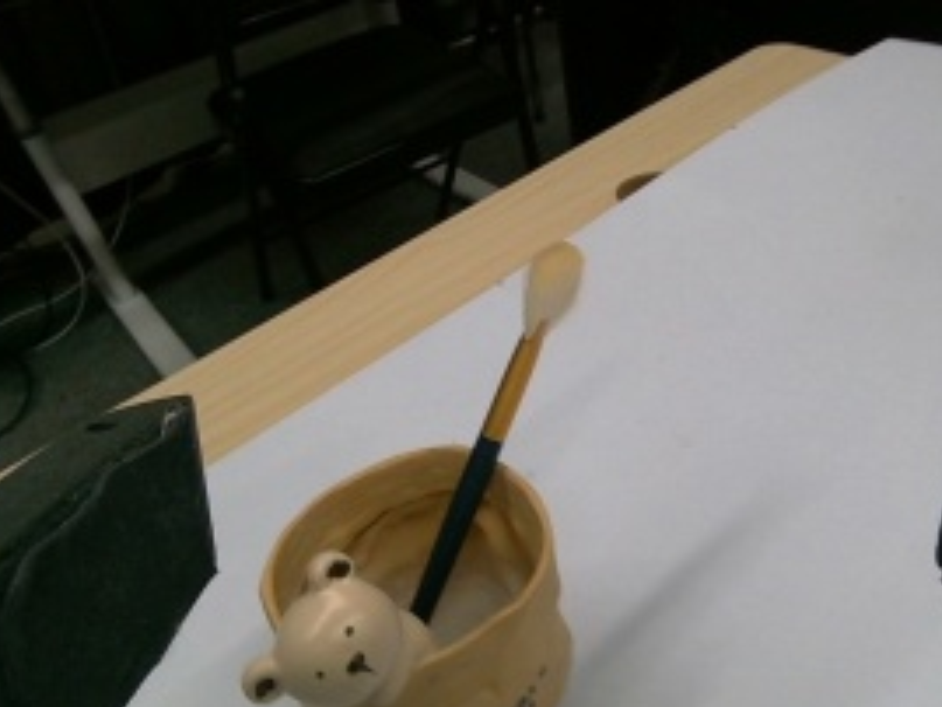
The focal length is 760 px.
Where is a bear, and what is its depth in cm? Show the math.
Location: (355, 642)
Edge pixels: (312, 706), (381, 588)
Size in the image = √((381 - 312)² + (706 - 588)²) = 137 px
True size ≈ 2.7 cm
Distance from the camera = focal length · true size / size in the image = 760 · 2.7 / 137 = 15.0 cm
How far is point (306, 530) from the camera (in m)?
0.21
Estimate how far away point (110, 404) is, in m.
1.36
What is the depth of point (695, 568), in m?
0.27
